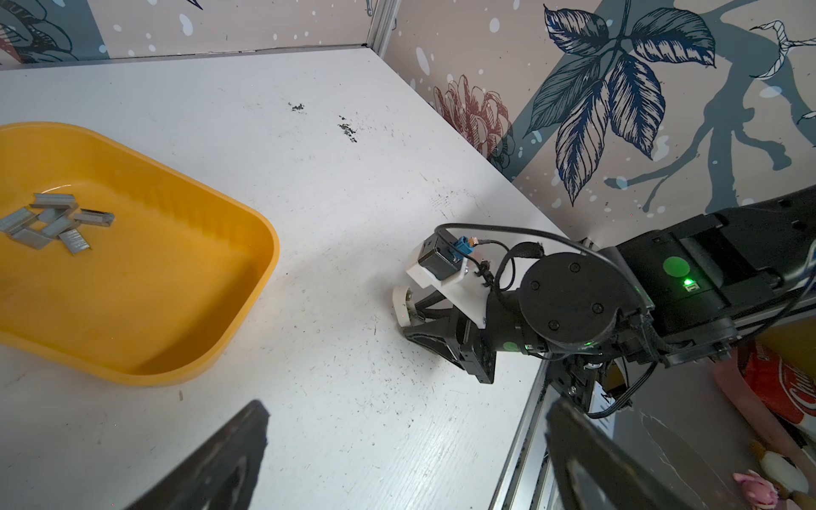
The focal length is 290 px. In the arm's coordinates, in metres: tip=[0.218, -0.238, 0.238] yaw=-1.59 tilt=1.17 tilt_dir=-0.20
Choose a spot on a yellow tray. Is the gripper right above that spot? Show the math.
Yellow tray: pixel (134, 310)
Where the gripper would land: (305, 465)
Offset right in the picture ≈ -0.174 m
Offset up in the picture ≈ 0.106 m
Picture right, in the arm's axes = (cos(yaw), sin(yaw)) = (cos(-1.59), sin(-1.59)) = (-0.019, -1.000)
Picture up, in the arm's axes = (-sin(yaw), cos(yaw)) = (1.000, -0.019)
Move = offset right × picture right + offset up × picture up = -0.174 × (-0.019, -1.000) + 0.106 × (1.000, -0.019) = (0.109, 0.172) m
Target = tip + move = (0.218, -0.238) + (0.109, 0.172) = (0.327, -0.066) m
Distance to move = √(0.109² + 0.172²) = 0.204 m
Lined up (within 0.02 m)? 0.204 ≥ 0.02, so no
